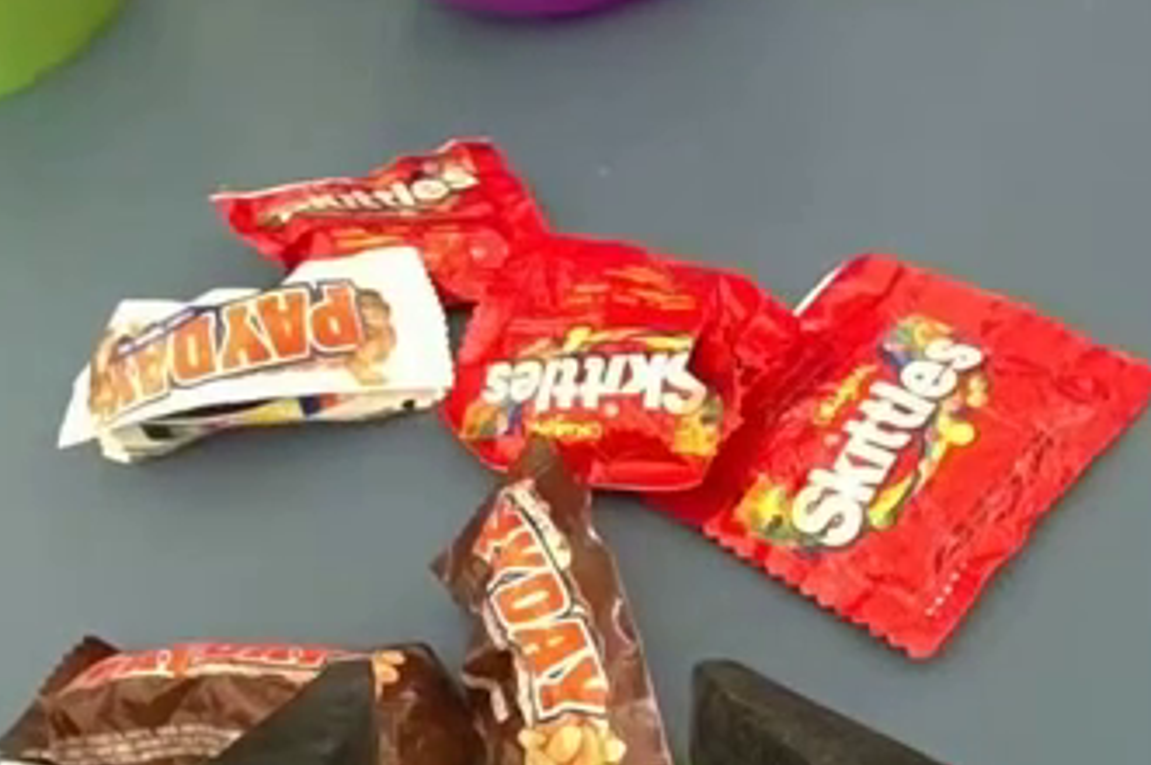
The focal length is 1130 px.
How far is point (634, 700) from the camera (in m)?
0.191
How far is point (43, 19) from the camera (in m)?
0.411
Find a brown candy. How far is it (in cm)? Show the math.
Location: (554, 683)
Opposite edges: (468, 684), (642, 651)
Span in the image = sqrt((642 - 468)^2 + (684 - 651)^2) = 177 px
Real span: about 3.2 cm
Distance from the camera = focal length * real span / span in the image = 1130 * 3.2 / 177 = 20.4 cm
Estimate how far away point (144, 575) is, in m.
0.273
